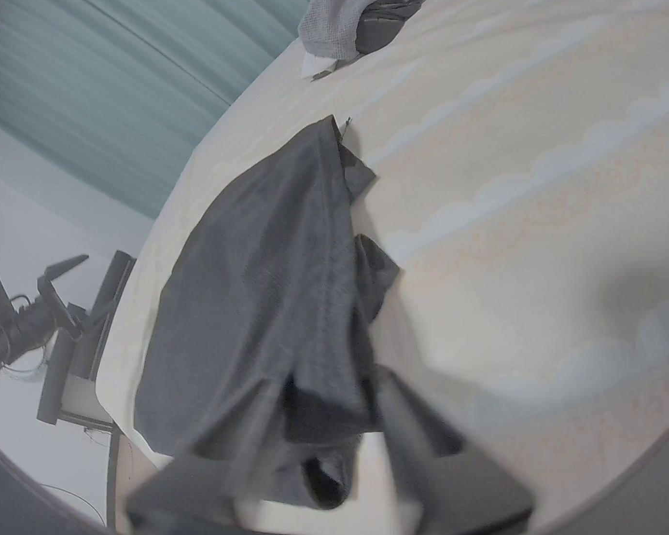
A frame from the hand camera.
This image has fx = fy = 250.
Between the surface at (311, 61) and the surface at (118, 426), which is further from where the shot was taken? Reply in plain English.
Farther: the surface at (118, 426)
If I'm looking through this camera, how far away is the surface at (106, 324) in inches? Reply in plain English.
63.1 inches or so.
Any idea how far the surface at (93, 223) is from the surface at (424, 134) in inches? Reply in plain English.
Roughly 109.2 inches.
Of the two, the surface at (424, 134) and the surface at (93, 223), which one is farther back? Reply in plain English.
The surface at (93, 223), by depth.
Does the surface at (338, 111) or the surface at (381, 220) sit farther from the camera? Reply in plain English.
The surface at (338, 111) is the farther one.
